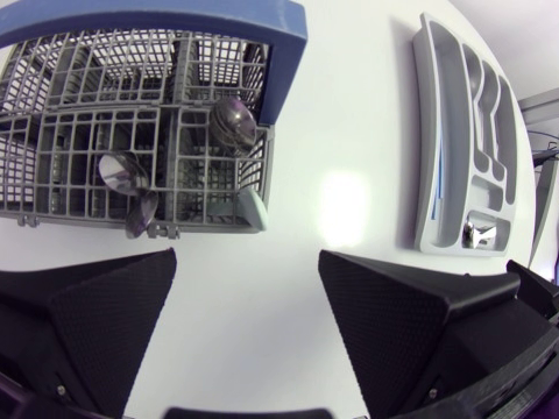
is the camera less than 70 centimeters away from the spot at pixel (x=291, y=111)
Yep
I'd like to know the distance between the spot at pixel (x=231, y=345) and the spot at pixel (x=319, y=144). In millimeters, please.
248 millimeters
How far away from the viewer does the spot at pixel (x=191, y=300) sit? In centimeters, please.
26 centimeters
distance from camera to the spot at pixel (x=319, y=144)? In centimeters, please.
29 centimeters
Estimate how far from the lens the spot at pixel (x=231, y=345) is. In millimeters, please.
268 millimeters
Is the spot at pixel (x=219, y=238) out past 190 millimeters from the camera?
Yep
